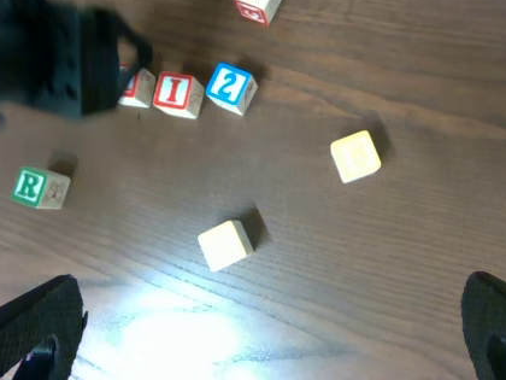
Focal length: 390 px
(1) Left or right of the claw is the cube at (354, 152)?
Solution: right
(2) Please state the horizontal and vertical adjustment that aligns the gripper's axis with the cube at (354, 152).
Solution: 6.4 cm to the right, 4.4 cm down
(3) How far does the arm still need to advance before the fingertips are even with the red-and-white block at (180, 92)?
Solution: approximately 24.3 cm
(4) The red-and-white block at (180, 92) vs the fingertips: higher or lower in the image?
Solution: higher
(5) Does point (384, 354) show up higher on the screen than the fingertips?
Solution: no
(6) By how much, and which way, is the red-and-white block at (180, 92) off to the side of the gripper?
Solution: 7.2 cm to the left
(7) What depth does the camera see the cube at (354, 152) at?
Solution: approximately 29.0 cm
